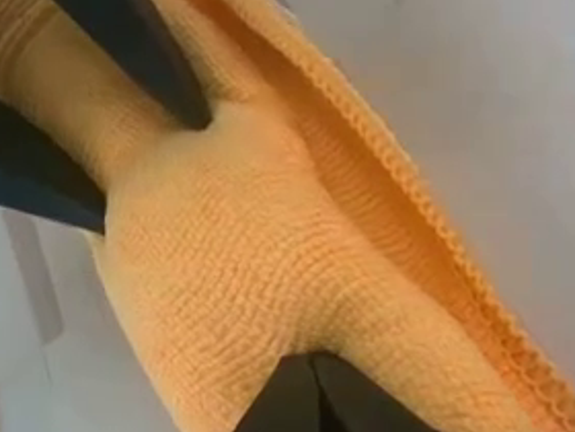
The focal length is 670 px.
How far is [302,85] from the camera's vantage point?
0.127 m

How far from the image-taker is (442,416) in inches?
3.58

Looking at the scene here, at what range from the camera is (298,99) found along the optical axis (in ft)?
0.417

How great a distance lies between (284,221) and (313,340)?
20mm

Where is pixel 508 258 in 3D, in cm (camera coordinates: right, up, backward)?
(3.4, -0.7, -10.5)

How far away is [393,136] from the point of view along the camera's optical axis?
0.381 ft

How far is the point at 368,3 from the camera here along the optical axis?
0.133m

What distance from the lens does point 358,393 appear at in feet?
0.287

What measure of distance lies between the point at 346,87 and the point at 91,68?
0.178 feet

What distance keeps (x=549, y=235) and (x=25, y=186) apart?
9.3 cm

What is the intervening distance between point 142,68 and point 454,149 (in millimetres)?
57

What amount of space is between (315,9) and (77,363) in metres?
0.089

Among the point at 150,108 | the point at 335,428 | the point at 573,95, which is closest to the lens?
the point at 335,428

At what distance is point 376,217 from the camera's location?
0.373 ft

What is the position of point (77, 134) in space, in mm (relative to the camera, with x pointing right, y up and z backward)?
(-43, 16, -134)

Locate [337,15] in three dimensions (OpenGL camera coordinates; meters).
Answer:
(0.010, 0.039, -0.135)

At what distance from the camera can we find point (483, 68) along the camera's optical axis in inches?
4.62

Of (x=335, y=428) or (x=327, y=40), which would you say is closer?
(x=335, y=428)

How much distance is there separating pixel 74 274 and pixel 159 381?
5.0 centimetres

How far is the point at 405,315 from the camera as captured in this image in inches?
3.88

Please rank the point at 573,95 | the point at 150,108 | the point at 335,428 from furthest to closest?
the point at 150,108
the point at 573,95
the point at 335,428

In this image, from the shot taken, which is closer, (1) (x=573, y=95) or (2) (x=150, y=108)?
(1) (x=573, y=95)
